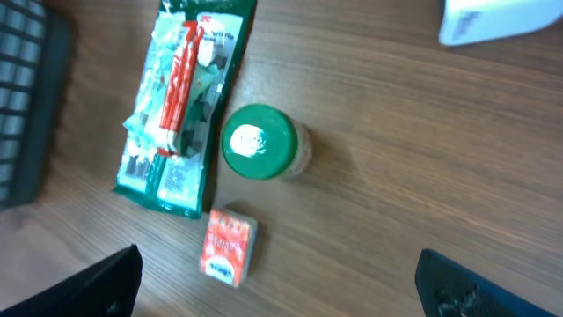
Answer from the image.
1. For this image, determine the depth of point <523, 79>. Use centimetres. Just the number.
25.3
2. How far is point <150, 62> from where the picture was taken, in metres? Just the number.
0.373
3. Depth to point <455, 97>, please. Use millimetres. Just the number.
270
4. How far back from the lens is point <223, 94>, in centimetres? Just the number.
34.4
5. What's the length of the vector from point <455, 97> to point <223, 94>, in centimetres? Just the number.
24.7
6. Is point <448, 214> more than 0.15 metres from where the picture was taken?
yep
